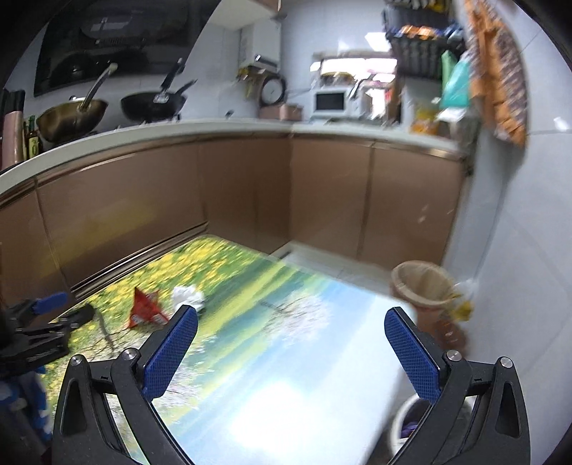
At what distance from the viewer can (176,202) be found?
0.668 metres

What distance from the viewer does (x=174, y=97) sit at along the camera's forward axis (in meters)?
0.666

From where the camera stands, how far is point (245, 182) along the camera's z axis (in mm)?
936

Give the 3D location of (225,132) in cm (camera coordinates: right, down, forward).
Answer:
(-25.4, -42.6, 74.5)

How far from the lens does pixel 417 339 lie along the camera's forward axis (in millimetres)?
75

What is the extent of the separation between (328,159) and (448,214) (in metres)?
0.658

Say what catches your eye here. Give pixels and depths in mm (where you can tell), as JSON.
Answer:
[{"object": "wrapper", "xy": [144, 309], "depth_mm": 287}, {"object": "oil bottle", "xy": [452, 324]}, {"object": "white trash bin", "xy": [406, 421]}, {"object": "tissue", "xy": [188, 295], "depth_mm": 345}, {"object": "beige lined bin", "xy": [420, 286], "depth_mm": 829}]

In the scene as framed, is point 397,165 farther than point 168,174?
Yes

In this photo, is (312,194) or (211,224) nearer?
(211,224)

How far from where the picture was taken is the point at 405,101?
1119mm

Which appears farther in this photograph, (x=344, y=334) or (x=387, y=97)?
(x=387, y=97)

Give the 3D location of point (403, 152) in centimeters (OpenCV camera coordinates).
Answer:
(50.6, -41.2, 84.7)

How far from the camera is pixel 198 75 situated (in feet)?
3.333

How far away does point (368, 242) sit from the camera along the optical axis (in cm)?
112.1

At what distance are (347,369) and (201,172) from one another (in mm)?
748

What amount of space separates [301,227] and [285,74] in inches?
52.88

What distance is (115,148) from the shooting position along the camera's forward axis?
42.4cm

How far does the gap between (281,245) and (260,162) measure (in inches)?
20.98
